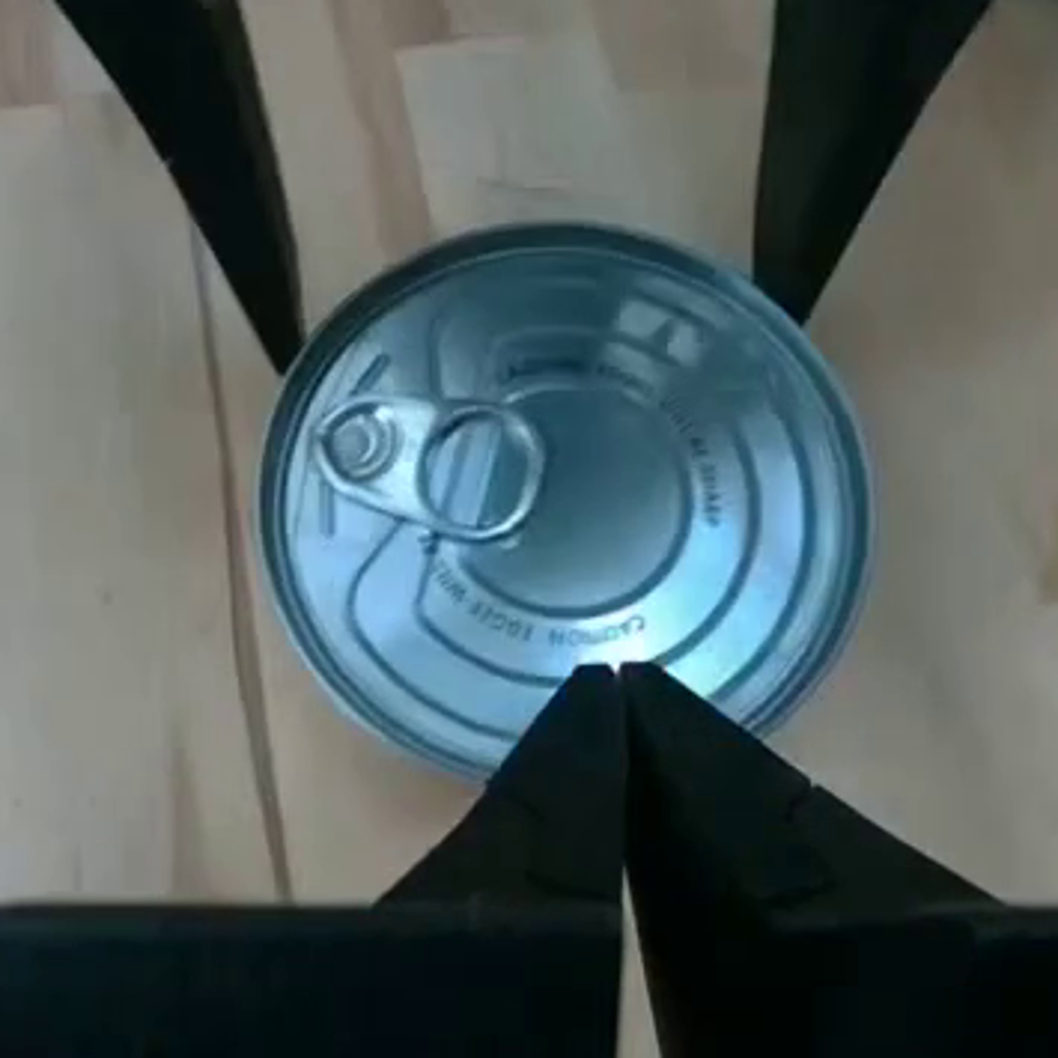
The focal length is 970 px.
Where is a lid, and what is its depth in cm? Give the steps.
Position in the image: (567, 466)
Edges: (264, 535), (859, 445)
Size in pixels = √((859 - 264)² + (535 - 445)²) = 602 px
Physical size ≈ 8.6 cm
Distance from the camera = focal length · physical size / size in pixels = 970 · 8.6 / 602 = 13.9 cm
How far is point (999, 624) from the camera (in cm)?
16.3
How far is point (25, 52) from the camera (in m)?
0.197
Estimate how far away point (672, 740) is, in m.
0.084
